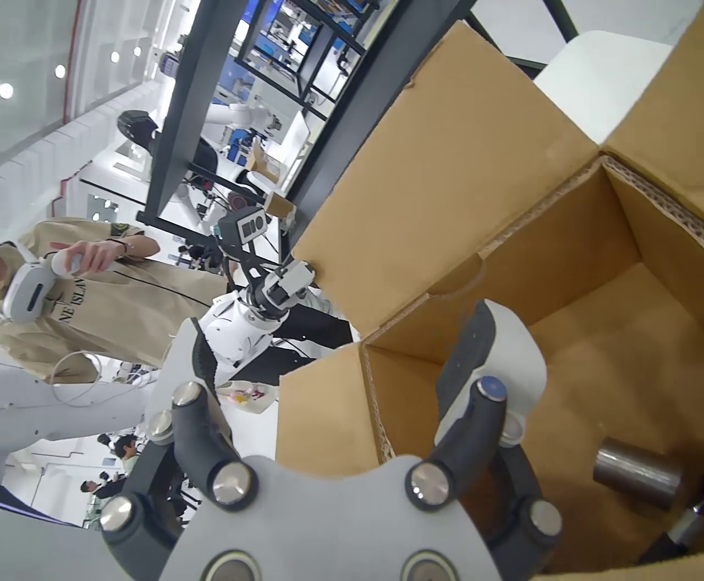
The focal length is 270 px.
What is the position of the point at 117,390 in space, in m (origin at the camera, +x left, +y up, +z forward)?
(0.384, -0.169, 0.433)

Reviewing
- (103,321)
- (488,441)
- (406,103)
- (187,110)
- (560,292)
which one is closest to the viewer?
(488,441)

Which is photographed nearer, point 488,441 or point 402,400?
point 488,441

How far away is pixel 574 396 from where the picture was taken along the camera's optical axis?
0.778ft

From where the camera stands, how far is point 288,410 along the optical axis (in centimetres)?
29.3

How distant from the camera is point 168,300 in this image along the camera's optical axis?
2.391 ft

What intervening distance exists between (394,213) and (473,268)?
78mm

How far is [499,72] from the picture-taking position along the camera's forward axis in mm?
154

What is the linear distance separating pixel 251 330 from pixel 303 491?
1.218ft

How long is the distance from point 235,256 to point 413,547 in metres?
0.353

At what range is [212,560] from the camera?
0.047 m

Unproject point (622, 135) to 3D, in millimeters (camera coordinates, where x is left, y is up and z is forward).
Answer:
(-152, 86, 130)

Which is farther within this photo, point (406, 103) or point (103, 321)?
point (103, 321)

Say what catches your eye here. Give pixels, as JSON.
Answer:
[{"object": "metal cylinder", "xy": [637, 473]}]

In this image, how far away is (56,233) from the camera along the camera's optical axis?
0.632 metres

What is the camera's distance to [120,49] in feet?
12.335

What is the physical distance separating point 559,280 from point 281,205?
737 mm

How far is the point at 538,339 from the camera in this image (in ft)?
0.908
